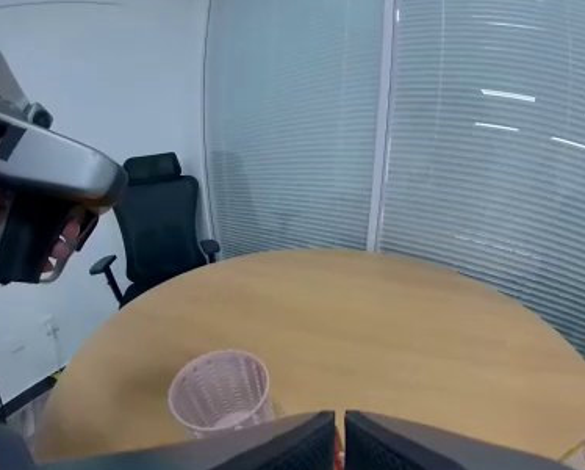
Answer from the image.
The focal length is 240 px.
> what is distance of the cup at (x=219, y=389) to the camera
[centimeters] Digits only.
20.9
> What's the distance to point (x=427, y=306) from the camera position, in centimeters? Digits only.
43.0
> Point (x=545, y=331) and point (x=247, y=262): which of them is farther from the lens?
point (x=247, y=262)
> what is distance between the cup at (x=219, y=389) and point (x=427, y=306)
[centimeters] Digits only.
42.7
